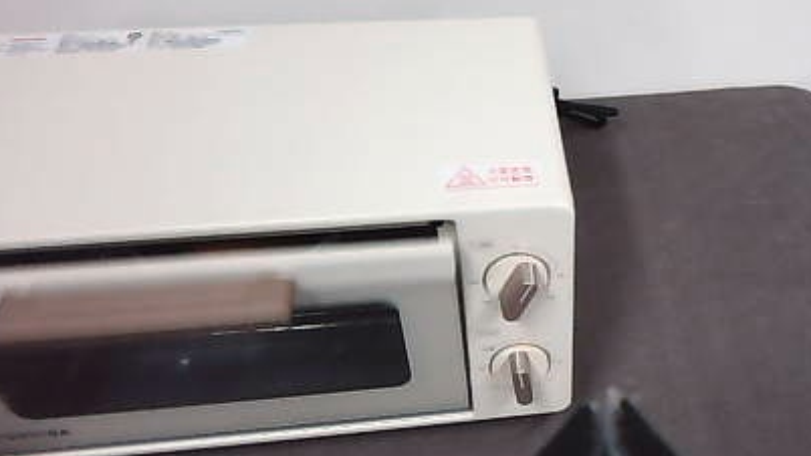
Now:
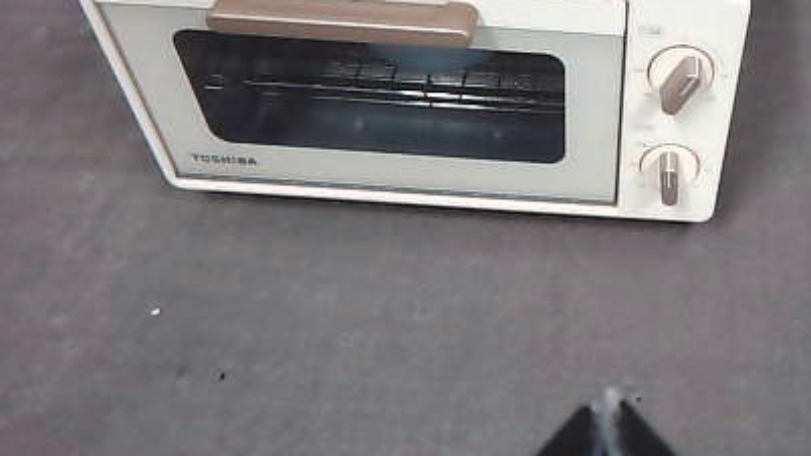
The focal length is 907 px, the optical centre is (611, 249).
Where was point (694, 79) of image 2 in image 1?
[531, 285]
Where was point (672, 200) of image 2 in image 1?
[528, 398]
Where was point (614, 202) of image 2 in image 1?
[469, 408]
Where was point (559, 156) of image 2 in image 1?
[404, 377]
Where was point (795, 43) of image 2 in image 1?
[627, 208]
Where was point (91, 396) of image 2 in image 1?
out of view
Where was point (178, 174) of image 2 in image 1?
out of view
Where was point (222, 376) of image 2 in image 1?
out of view
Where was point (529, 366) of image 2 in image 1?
out of view
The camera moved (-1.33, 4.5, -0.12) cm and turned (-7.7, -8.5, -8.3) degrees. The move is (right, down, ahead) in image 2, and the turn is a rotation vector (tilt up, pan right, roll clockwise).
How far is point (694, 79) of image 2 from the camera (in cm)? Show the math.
In image 1: (531, 285)
Lens distortion: small
Corrected for the turn = (531, 285) rotated by (7.7, 8.5, 8.3) degrees = (670, 161)
Shift in y = 161 - 79 = 82 px
Pixels from centre = 161 - 249 = -88 px
Depth = (focal length * move down - pixels from centre * move ahead) / shift = (907 * 4.5 - (-88) * (-0.12)) / 82 = (4081.5 - 10.56) / 82 = 4070.94 / 82 = 49.6 cm
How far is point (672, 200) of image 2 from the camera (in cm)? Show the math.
In image 1: (528, 398)
Lens distortion: small
Corrected for the turn = (528, 398) rotated by (7.7, 8.5, 8.3) degrees = (651, 271)
Shift in y = 271 - 200 = 71 px
Pixels from centre = 271 - 249 = 22 px
Depth = (focal length * move down - pixels from centre * move ahead) / shift = (907 * 4.5 - 22 * (-0.12)) / 71 = (4081.5 - (-2.64)) / 71 = 4084.14 / 71 = 57.5 cm
